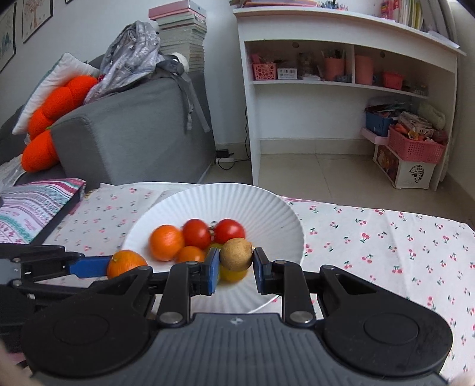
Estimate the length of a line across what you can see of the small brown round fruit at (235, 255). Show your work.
Physical size ≈ 2.2 cm
Edge pixels: (235, 238), (235, 271)
Apparent size = 271 - 238 = 33 px
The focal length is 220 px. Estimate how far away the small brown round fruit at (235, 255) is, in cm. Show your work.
Depth = focal length · physical size / apparent size = 220 · 2.2 / 33 = 14.7 cm
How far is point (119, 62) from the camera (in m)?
0.548
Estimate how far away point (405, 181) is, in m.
0.834
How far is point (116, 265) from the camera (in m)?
0.150
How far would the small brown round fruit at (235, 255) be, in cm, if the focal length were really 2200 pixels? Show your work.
Depth = focal length · physical size / apparent size = 2200 · 2.2 / 33 = 146.7 cm
